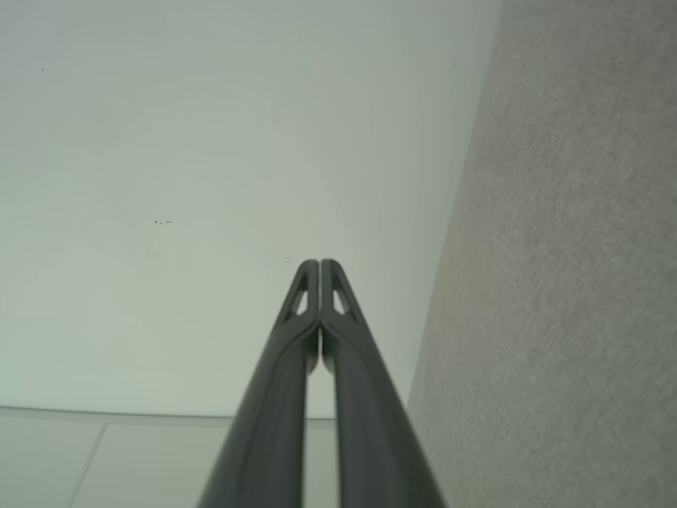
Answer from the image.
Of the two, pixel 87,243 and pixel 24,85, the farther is pixel 87,243.
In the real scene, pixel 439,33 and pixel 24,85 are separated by 522 millimetres, point to point.
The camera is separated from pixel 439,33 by 418 millimetres.
